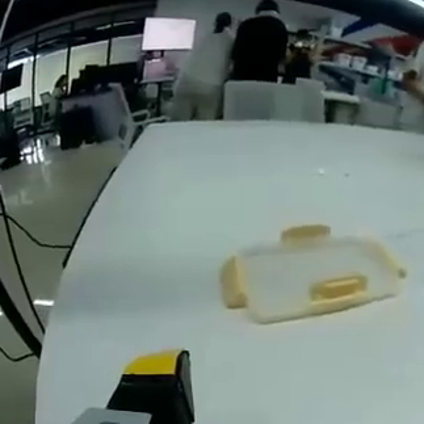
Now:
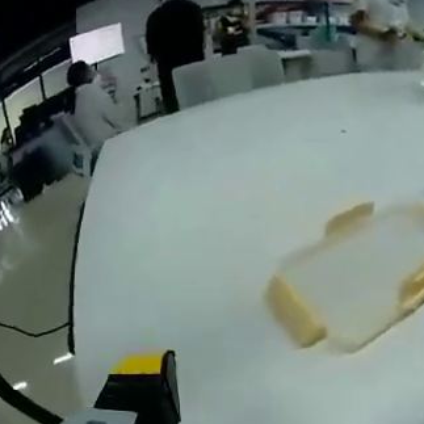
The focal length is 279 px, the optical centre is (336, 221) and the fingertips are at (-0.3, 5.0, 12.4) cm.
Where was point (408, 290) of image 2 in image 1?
[319, 292]
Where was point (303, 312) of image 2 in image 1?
[237, 284]
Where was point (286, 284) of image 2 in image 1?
[237, 264]
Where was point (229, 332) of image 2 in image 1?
[182, 282]
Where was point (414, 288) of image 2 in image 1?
[325, 292]
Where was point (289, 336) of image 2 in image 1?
[221, 298]
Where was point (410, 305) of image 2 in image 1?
[319, 305]
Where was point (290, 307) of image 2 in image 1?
[231, 280]
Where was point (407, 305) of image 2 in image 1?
[316, 304]
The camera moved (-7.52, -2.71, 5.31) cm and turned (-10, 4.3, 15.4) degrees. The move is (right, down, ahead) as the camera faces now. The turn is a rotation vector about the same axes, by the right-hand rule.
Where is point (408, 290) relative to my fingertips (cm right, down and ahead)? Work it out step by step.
In image 1: (319, 292)
Lens distortion: small
Without the rotation = (319, 292) rotated by (10, -4.3, -15.4) degrees = (312, 247)
Shift in x = 312 - 408 = -96 px
Pixels from centre = 312 - 336 = -24 px
Depth = (focal length * move right - pixels from centre * move ahead) / shift = (279 * (-7.52) - (-24) * 5.31) / (-96) = (-2098.08 - (-127.44)) / (-96) = -1970.64 / (-96) = 20.5 cm
Right of the camera ≈ 5.5 cm
Down from the camera ≈ 5.3 cm
From the fingertips = (right, down, depth) - fingertips = (5.5, 5.3, 20.5) - (-0.3, 5.0, 12.4) = (5.8, 0.3, 8.1) cm
Would the fingertips close on that exact spot? no
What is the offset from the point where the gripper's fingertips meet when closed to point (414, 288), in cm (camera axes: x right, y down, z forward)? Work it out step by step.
In image 1: (325, 292)
Lens distortion: small
Without the rotation = (325, 292) rotated by (10, -4.3, -15.4) degrees = (317, 246)
Shift in x = 317 - 414 = -97 px
Pixels from centre = 317 - 336 = -19 px
Depth = (focal length * move right - pixels from centre * move ahead) / shift = (279 * (-7.52) - (-19) * 5.31) / (-97) = (-2098.08 - (-100.89)) / (-97) = -1997.19 / (-97) = 20.6 cm
Right of the camera ≈ 6.0 cm
Down from the camera ≈ 5.2 cm
From the fingertips = (right, down, depth) - fingertips = (6.0, 5.2, 20.6) - (-0.3, 5.0, 12.4) = (6.3, 0.2, 8.2) cm
Would the fingertips close on that exact spot? no
